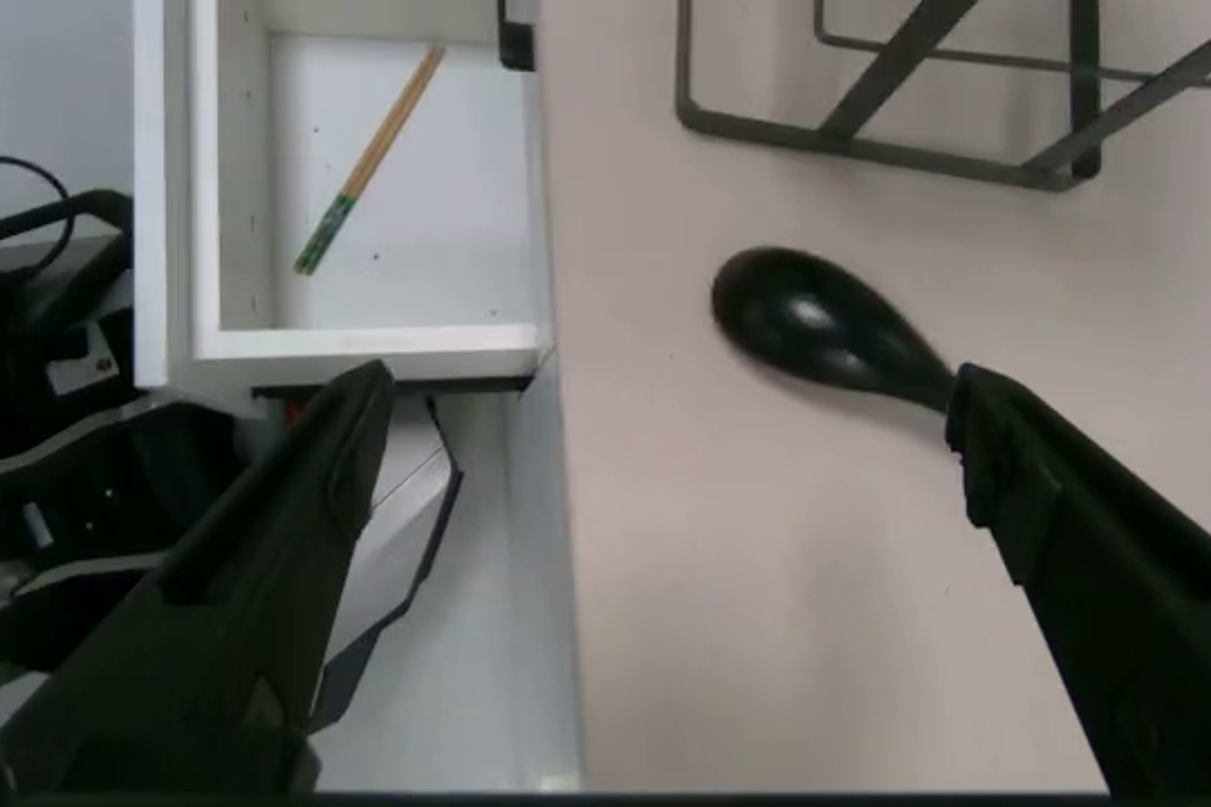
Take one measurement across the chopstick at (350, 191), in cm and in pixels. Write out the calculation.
Actual size ≈ 22.0 cm
Edges: (301, 272), (440, 47)
Size in pixels = sqrt((440 - 301)^2 + (272 - 47)^2) = 264 px
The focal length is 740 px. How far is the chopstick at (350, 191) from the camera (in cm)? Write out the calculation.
Distance from the camera = focal length * actual size / size in pixels = 740 * 22.0 / 264 = 61.7 cm
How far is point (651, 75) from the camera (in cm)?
20.8
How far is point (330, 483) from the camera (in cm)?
9.4
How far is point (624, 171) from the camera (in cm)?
20.5
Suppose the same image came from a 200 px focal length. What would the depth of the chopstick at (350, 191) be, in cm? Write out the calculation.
Distance from the camera = focal length * actual size / size in pixels = 200 * 22.0 / 264 = 16.7 cm
